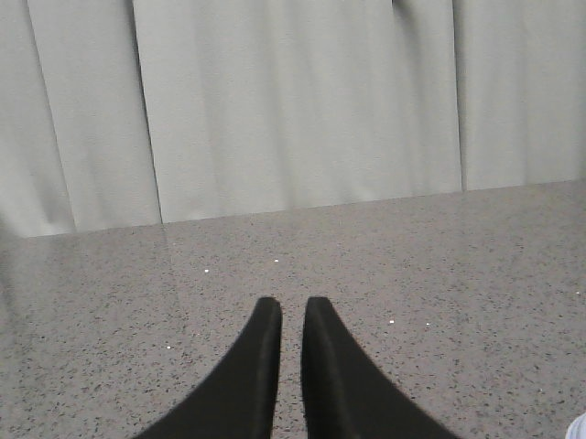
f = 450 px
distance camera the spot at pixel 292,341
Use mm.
Seen from the camera, the spot at pixel 292,341 lies at a depth of 324 millimeters.
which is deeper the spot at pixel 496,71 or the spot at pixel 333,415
Seen from the camera, of the spot at pixel 496,71 and the spot at pixel 333,415 the further one is the spot at pixel 496,71.
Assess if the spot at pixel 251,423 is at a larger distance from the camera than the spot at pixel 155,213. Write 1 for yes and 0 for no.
0
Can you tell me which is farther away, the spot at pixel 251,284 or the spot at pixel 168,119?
Between the spot at pixel 251,284 and the spot at pixel 168,119, the greater distance from the camera belongs to the spot at pixel 168,119.
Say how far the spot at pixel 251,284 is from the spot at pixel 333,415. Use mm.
From the spot at pixel 251,284 to the spot at pixel 333,415 it is 360 millimeters.
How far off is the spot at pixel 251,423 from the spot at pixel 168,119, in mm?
The spot at pixel 168,119 and the spot at pixel 251,423 are 567 millimeters apart.
